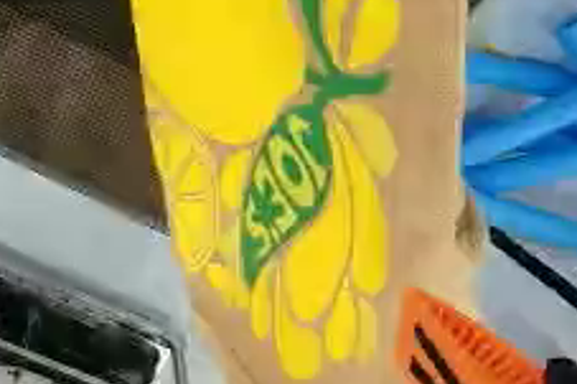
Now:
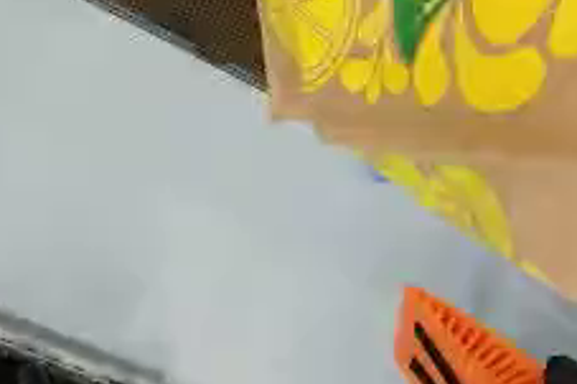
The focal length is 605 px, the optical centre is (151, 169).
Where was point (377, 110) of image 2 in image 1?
[230, 315]
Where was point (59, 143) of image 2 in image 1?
[31, 176]
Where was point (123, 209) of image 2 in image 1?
[92, 237]
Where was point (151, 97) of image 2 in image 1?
hidden
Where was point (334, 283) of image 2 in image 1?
hidden
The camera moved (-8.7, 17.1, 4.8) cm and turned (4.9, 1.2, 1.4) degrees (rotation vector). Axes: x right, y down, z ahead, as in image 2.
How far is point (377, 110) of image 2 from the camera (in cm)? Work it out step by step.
Match in image 1: (230, 315)
Lens distortion: small
Without the rotation = (230, 315) rotated by (-4.9, -1.2, -1.4) degrees = (223, 369)
Disparity in y = 369 - 110 = 259 px
Pixels from centre = 369 - 169 = 200 px
Depth = (focal length * move down - pixels from centre * move ahead) / disparity = (605 * 17.1 - 200 * 4.8) / 259 = (10345.5 - 960) / 259 = 9385.5 / 259 = 36.2 cm
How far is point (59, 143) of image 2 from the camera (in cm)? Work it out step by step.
Match in image 1: (31, 176)
Lens distortion: small
Without the rotation = (31, 176) rotated by (-4.9, -1.2, -1.4) degrees = (18, 231)
Disparity in y = 231 - 143 = 88 px
Pixels from centre = 231 - 169 = 62 px
Depth = (focal length * move down - pixels from centre * move ahead) / disparity = (605 * 17.1 - 62 * 4.8) / 88 = (10345.5 - 297.6) / 88 = 10047.9 / 88 = 114.2 cm
